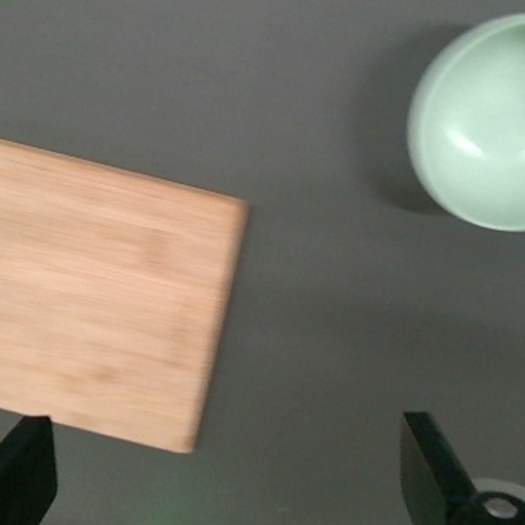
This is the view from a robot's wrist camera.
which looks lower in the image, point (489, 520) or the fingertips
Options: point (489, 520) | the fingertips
point (489, 520)
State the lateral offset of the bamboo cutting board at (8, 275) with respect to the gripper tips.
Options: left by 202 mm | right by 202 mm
left by 202 mm
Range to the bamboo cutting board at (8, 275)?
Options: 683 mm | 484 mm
484 mm
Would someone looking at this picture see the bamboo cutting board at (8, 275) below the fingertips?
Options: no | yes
no
